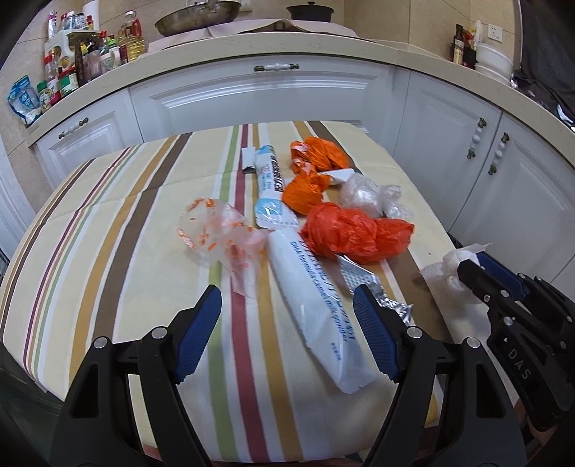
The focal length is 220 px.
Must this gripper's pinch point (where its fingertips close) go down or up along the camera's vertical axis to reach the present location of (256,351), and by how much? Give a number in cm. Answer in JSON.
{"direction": "down", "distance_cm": 4.9}

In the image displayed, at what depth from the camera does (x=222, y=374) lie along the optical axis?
0.413 ft

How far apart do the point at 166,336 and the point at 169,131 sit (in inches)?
23.86

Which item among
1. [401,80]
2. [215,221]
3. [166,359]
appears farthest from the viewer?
[401,80]

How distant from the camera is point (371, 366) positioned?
0.13 metres

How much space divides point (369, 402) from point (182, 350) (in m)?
0.12

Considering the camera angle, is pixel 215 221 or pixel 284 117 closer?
pixel 215 221

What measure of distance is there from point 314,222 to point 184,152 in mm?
307

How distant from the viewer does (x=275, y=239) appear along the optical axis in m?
0.17

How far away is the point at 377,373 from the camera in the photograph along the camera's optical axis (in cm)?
12.4

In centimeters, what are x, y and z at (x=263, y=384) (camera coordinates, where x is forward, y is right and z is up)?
(12.3, -1.7, -10.2)

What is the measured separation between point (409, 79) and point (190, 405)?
2.836 feet

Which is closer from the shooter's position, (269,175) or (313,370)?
(313,370)

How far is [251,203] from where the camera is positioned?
24.8cm

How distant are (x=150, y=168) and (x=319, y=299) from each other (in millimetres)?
359

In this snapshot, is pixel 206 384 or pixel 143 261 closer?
pixel 206 384

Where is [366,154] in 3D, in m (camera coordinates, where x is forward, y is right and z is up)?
(0.334, 0.128, 0.128)

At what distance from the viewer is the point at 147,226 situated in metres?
0.23

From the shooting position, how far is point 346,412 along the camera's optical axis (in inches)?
4.20

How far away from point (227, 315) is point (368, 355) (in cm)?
10.9

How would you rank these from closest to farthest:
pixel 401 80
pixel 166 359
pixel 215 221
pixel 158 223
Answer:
1. pixel 166 359
2. pixel 215 221
3. pixel 158 223
4. pixel 401 80

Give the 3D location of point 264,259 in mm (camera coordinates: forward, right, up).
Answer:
(194, -21, -24)

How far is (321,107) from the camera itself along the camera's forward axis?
1.952 feet

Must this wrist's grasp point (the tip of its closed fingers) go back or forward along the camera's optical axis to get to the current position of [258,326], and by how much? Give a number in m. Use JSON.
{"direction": "forward", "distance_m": 0.022}

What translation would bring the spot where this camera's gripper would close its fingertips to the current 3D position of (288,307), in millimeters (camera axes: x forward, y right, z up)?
(33, 0, -23)

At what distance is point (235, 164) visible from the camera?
12.37 inches

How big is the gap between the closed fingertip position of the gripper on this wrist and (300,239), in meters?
0.05
